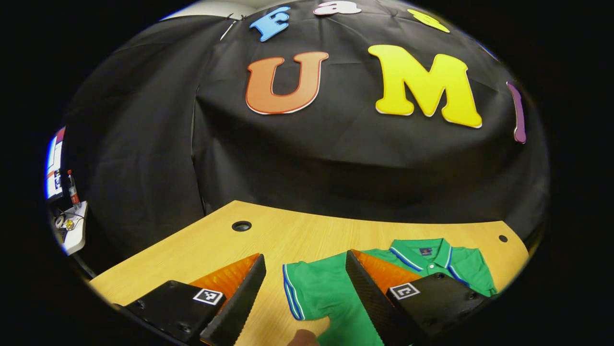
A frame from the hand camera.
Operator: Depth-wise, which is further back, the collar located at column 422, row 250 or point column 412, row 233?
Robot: point column 412, row 233
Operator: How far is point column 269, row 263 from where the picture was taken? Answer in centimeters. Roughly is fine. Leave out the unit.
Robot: 23
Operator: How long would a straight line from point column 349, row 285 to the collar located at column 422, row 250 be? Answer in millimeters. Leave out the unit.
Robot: 185
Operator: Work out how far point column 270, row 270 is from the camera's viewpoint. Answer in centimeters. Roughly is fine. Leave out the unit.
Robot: 21
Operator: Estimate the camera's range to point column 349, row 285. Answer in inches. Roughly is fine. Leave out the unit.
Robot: 7
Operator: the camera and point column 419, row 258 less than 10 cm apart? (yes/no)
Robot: no
